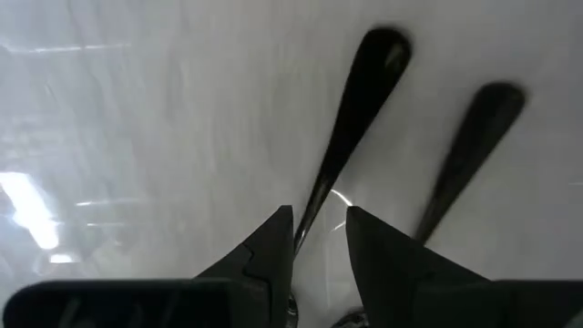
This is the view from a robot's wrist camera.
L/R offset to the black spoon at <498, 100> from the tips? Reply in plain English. The horizontal offset in the image from the tool tip to the black spoon at <498, 100> is 2.4 inches to the right.
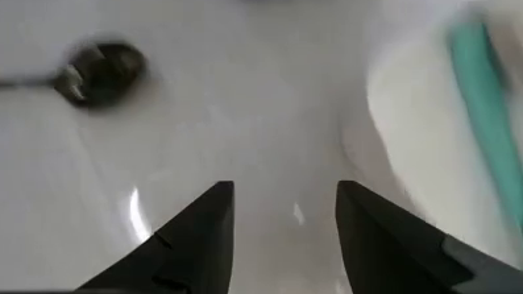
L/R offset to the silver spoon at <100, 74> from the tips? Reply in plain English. The horizontal offset in the image from the tool tip to the silver spoon at <100, 74> is 3.6 inches to the left.
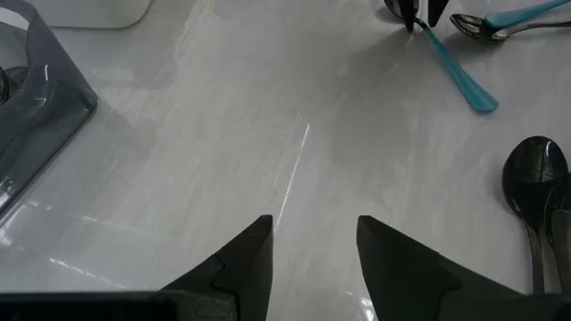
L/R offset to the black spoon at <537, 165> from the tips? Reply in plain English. The horizontal offset in the image from the tool tip to the black spoon at <537, 165> is 5.8 inches to the right.
